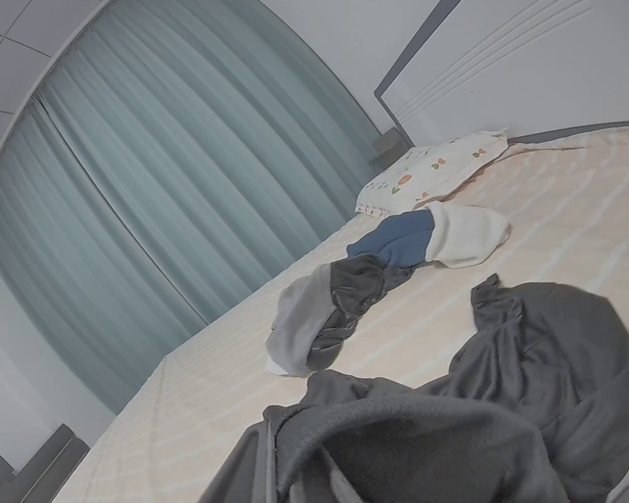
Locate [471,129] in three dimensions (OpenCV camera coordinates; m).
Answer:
(0.551, -0.430, 0.817)

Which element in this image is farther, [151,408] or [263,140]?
[263,140]

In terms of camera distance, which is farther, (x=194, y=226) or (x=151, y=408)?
(x=194, y=226)

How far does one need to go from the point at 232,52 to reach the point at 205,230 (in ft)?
3.91

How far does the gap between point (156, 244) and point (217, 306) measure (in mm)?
616

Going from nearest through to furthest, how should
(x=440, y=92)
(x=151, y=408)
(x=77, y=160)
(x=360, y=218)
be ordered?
(x=151, y=408)
(x=440, y=92)
(x=360, y=218)
(x=77, y=160)

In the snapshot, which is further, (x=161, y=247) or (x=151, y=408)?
(x=161, y=247)

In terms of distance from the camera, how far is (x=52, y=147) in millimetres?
1340

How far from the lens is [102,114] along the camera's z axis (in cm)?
136.4

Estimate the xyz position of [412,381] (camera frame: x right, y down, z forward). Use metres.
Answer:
(0.120, 0.147, 0.275)

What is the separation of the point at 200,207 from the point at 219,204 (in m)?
0.13

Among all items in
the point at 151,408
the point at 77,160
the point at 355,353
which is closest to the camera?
the point at 355,353

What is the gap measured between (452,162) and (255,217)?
1171 millimetres

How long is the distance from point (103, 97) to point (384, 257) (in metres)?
2.14

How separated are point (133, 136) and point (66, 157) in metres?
0.65

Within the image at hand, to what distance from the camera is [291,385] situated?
0.41 meters

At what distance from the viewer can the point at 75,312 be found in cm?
158.0

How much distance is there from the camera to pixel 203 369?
29.54 inches

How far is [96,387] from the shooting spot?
1715 millimetres

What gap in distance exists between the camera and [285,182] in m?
1.58

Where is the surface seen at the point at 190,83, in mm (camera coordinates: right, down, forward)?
(-748, -1122, 1415)

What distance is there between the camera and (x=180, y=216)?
155.1cm

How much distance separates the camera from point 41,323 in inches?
61.19
